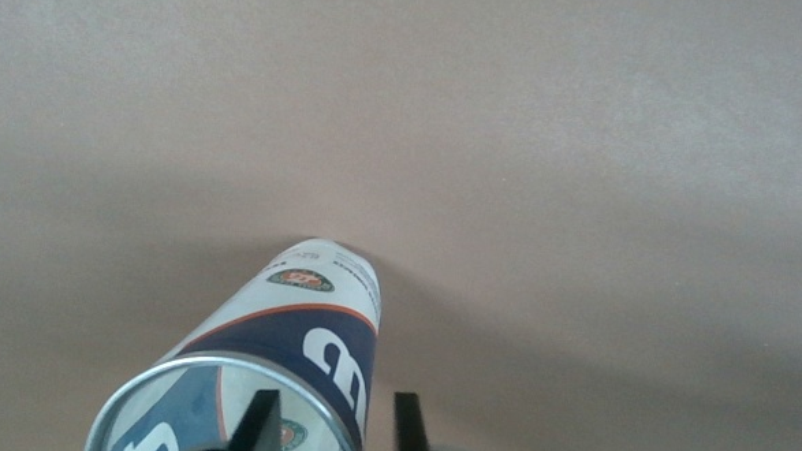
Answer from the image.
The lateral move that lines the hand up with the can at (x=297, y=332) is 0.013 m left.
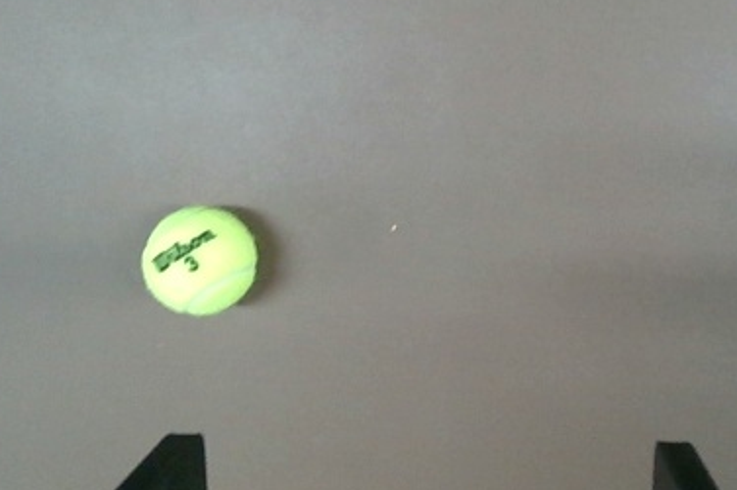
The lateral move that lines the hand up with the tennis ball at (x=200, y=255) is 0.158 m left.
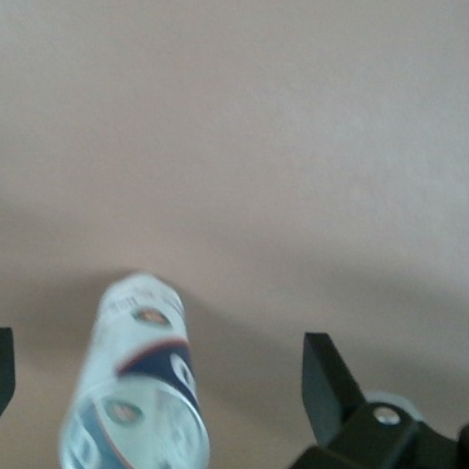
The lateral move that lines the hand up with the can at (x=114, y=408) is 0.030 m left.
